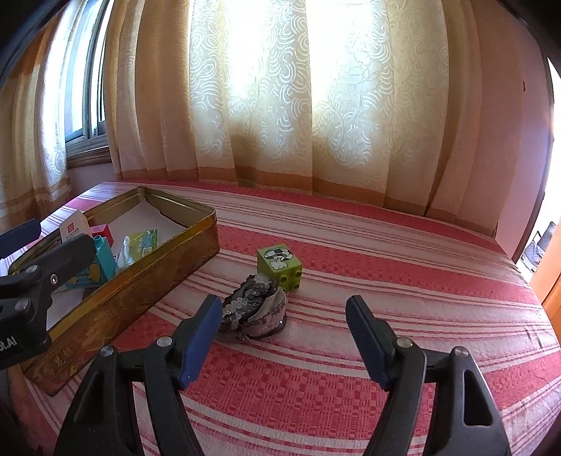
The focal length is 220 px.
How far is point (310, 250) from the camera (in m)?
0.273
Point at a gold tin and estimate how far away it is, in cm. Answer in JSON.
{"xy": [117, 303], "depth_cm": 13.6}
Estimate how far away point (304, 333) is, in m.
0.173
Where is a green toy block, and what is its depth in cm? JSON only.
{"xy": [277, 262], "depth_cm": 20.2}
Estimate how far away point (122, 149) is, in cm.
43.2
